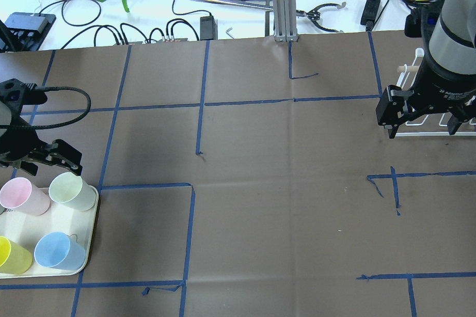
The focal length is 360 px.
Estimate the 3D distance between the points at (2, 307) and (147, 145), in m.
0.483
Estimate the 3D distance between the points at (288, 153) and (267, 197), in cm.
13.1
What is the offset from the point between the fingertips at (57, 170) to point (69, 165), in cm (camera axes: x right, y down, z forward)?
5.4, -0.6, -4.9
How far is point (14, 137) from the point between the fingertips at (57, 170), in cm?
15.5
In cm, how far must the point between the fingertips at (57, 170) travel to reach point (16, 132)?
15.7
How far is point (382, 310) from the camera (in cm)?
74.9
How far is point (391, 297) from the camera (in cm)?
76.2
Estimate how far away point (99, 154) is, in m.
0.947
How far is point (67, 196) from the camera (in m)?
0.859
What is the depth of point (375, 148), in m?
0.906
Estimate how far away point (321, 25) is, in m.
1.196
